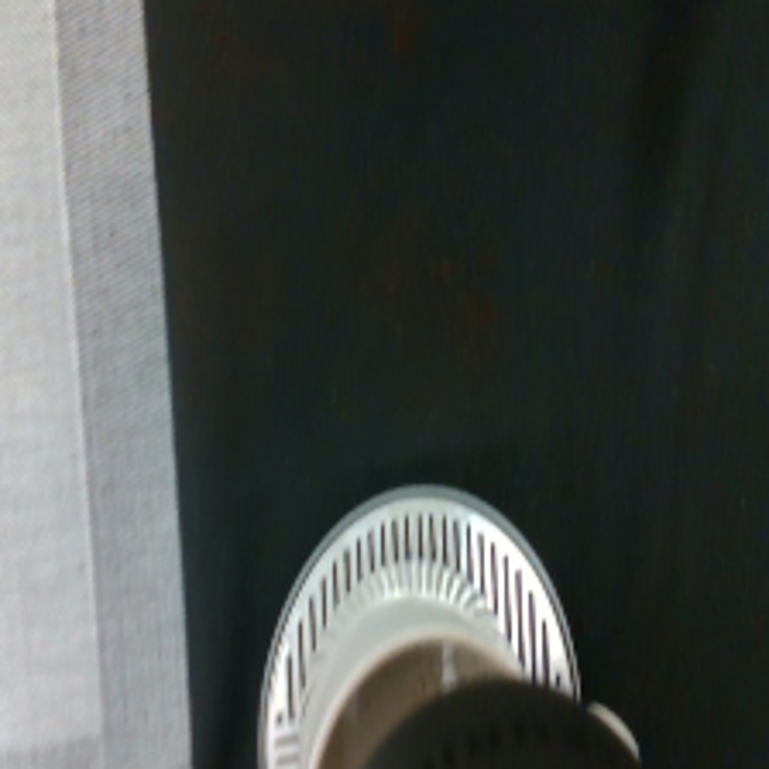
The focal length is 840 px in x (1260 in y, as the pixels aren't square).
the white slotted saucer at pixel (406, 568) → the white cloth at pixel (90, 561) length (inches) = 6
